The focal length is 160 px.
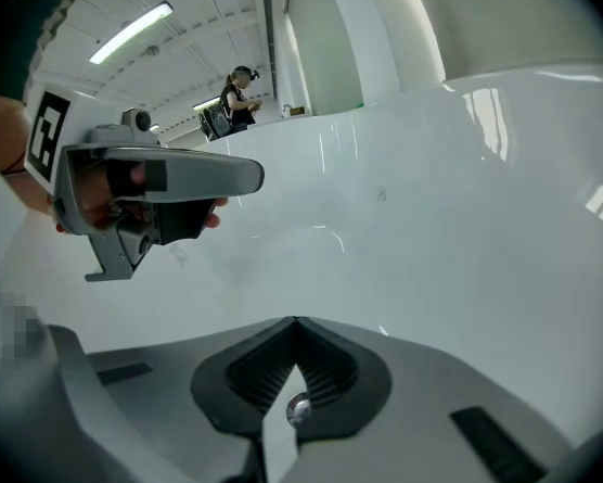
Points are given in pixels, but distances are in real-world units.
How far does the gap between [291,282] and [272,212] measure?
373 millimetres

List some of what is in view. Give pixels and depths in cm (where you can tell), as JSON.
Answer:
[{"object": "chrome stopper", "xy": [296, 410]}, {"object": "person", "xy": [235, 98], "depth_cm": 105.1}]

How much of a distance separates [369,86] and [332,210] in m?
0.472

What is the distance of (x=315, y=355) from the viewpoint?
0.087m

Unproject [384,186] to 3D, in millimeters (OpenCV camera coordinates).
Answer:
(182, -119, 326)

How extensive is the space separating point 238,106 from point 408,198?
1.526 m

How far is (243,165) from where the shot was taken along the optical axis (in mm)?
88

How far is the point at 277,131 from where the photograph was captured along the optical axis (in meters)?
0.667

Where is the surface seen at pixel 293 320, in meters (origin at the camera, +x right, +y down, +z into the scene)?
(-0.005, 0.052, 0.102)

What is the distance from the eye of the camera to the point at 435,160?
177 mm

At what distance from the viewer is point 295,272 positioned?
52.6 centimetres

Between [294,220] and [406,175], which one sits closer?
[406,175]

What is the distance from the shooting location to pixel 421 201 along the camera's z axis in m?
0.221

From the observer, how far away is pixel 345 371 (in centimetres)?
6.5

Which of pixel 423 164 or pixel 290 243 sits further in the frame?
pixel 290 243

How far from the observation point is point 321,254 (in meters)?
0.570

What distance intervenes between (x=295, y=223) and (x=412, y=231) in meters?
0.546

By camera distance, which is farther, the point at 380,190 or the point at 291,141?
the point at 291,141
